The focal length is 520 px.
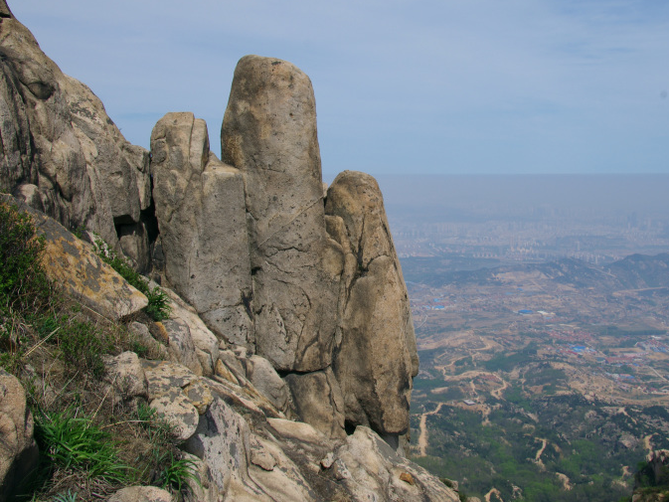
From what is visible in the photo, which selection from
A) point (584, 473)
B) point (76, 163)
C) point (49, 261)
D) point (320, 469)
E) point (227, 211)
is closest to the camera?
point (49, 261)

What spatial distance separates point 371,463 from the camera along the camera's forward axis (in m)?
11.4

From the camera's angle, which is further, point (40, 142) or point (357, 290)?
point (357, 290)

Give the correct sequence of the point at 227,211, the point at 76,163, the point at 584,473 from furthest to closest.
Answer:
the point at 584,473 > the point at 227,211 > the point at 76,163

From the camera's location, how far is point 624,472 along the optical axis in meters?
63.2

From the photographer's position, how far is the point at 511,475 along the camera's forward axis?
212 ft

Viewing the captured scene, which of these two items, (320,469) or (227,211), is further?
(227,211)

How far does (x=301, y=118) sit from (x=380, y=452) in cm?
906

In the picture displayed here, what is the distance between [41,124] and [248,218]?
5.34 metres

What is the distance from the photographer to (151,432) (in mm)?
6241

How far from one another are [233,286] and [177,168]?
3.54m

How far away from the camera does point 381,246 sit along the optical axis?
1606cm

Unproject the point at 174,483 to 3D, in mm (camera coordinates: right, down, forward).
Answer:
(-1769, 2587, 6073)

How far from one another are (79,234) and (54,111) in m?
3.58

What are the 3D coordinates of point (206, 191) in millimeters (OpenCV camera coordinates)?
(-3452, -1634, 14473)

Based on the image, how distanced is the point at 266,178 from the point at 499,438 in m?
75.4

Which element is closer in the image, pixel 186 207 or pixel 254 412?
pixel 254 412

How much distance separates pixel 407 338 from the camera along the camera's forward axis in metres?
16.5

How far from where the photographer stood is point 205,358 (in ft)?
36.9

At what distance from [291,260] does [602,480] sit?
6304 centimetres

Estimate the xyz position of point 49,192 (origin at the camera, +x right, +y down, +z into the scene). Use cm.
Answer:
(-595, -125, 1143)

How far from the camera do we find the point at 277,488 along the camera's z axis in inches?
335

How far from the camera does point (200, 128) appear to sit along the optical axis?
14909 millimetres
